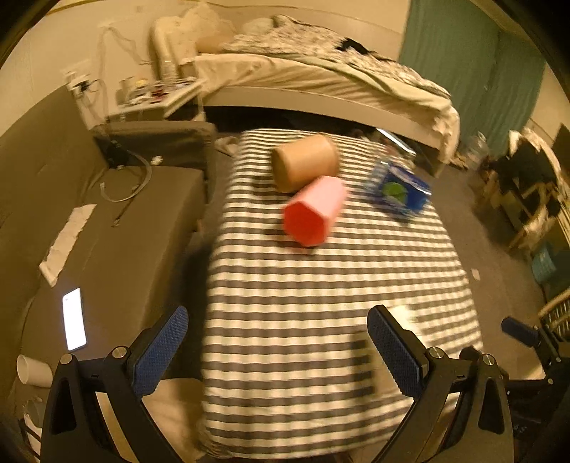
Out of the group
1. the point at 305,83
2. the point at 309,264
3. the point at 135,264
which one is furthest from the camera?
the point at 305,83

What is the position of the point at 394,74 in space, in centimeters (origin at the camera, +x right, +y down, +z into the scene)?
(74.9, -107.8, 92.7)

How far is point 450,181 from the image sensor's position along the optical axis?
142.2cm

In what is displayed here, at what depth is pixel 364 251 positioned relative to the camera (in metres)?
0.29

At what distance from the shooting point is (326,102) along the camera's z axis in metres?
1.11

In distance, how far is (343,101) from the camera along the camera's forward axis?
108.9 centimetres

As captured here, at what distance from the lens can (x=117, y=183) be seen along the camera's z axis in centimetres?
62.2

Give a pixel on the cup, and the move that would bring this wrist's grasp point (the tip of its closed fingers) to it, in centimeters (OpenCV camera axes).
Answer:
(402, 313), offset (16.0, 5.4, 10.4)

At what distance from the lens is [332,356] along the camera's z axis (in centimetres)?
20.7

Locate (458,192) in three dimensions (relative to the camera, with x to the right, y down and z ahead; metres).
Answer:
(1.537, -0.441, 1.343)

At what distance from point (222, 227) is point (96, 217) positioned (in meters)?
0.57

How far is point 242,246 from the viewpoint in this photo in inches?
10.86

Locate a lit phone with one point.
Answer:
[74, 324]

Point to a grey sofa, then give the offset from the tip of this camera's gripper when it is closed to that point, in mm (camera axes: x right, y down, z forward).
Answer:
(89, 232), offset (-588, -73, 369)

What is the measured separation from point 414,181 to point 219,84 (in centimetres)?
130.8

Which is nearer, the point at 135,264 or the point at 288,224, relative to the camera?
the point at 288,224

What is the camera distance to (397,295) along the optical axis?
0.25 m

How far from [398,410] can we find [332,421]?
0.08m

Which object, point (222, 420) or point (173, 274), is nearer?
point (222, 420)
